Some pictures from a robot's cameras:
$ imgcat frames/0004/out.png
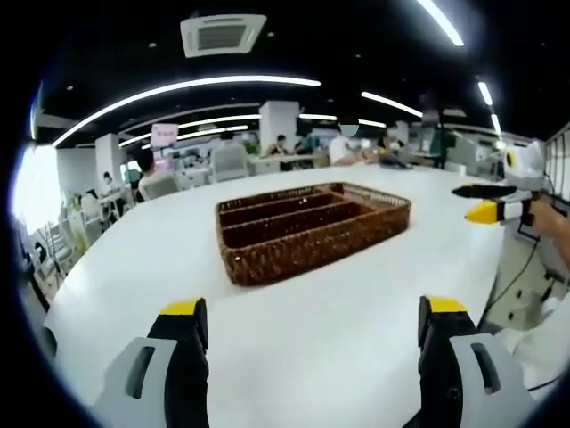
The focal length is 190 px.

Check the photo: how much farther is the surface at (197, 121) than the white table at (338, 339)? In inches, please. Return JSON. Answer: {"result_in": 148.7}
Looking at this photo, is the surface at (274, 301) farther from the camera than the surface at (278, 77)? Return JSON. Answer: {"result": false}
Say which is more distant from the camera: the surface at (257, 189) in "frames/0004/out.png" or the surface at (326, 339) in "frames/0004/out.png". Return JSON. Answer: {"result": "surface at (257, 189) in \"frames/0004/out.png\""}
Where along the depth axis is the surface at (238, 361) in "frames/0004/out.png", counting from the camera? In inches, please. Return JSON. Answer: {"result_in": 4.8}
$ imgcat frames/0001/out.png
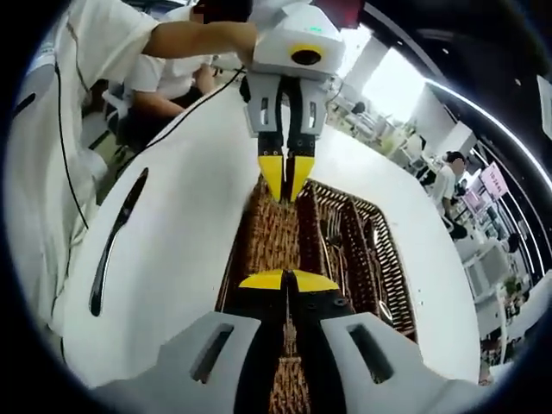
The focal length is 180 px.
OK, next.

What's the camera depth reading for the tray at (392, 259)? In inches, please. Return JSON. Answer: {"result_in": 10.5}
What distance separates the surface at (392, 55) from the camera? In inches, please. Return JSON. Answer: {"result_in": 109.7}
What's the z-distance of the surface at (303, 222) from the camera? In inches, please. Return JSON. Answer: {"result_in": 10.9}
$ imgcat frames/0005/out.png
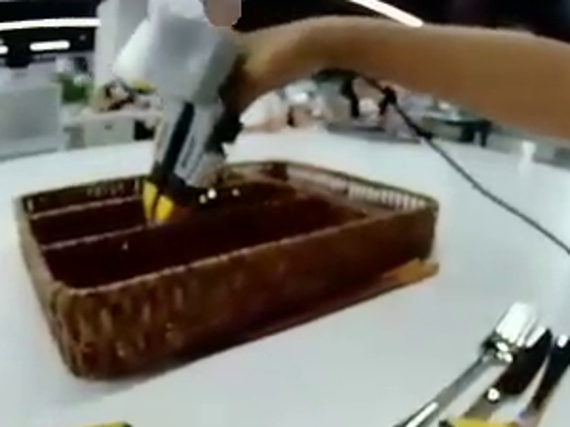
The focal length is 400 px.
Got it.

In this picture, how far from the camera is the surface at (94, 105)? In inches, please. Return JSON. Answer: {"result_in": 112.8}
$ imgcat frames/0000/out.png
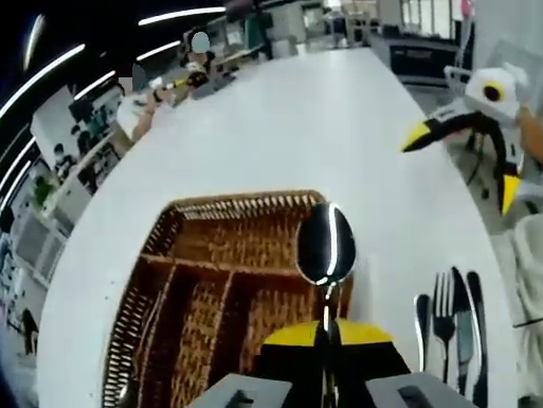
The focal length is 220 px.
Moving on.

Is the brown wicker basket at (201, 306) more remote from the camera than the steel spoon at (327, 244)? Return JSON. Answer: {"result": true}
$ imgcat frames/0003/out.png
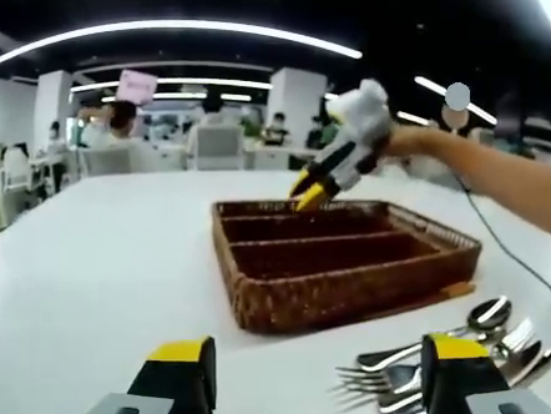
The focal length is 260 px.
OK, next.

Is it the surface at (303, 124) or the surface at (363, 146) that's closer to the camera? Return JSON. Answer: {"result": "surface at (363, 146)"}
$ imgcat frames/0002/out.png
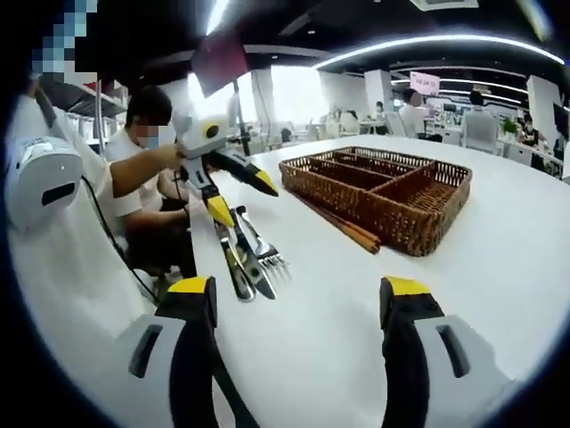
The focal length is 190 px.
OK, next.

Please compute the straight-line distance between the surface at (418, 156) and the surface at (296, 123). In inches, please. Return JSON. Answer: {"result_in": 154.5}
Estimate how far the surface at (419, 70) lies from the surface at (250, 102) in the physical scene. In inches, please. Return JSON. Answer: {"result_in": 167.9}
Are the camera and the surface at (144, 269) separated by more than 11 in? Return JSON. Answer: {"result": true}
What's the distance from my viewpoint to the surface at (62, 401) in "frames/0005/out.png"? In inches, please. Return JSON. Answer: {"result_in": 6.3}
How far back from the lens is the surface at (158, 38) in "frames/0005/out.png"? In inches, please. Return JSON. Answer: {"result_in": 9.8}
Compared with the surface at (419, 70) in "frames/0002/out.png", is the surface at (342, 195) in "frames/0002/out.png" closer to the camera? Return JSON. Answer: {"result": true}
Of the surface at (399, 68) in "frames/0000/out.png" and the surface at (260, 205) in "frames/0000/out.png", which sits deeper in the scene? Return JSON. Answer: {"result": "surface at (399, 68) in \"frames/0000/out.png\""}
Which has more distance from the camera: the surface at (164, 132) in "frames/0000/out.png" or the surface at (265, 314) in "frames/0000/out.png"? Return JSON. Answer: {"result": "surface at (164, 132) in \"frames/0000/out.png\""}
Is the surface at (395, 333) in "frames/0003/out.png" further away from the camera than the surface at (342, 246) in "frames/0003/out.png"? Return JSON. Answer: {"result": false}
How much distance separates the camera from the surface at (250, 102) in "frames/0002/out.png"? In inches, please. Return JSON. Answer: {"result_in": 138.8}
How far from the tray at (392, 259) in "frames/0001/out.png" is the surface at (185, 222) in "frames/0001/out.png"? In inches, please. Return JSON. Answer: {"result_in": 13.1}
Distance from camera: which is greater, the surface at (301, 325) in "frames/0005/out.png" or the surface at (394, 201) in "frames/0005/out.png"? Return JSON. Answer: {"result": "surface at (394, 201) in \"frames/0005/out.png\""}
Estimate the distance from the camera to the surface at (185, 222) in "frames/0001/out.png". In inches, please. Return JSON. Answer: {"result_in": 8.2}
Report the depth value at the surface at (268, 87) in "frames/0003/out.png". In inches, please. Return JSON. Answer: {"result_in": 175.4}
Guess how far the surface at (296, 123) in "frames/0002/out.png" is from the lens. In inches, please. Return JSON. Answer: {"result_in": 155.3}
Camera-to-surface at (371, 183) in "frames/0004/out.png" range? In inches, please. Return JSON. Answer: {"result_in": 29.2}
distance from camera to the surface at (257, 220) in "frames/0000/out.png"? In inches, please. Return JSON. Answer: {"result_in": 12.0}
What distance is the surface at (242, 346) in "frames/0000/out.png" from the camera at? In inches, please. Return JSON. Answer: {"result_in": 7.5}
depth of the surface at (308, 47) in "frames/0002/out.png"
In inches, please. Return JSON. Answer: {"result_in": 122.2}
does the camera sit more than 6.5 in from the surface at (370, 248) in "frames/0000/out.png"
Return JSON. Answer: {"result": true}
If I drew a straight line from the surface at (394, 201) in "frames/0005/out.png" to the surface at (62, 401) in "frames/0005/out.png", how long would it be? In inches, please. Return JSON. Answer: {"result_in": 14.4}
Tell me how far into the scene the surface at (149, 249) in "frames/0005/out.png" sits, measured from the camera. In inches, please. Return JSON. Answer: {"result_in": 10.8}
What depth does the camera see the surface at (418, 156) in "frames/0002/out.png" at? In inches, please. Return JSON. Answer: {"result_in": 13.8}
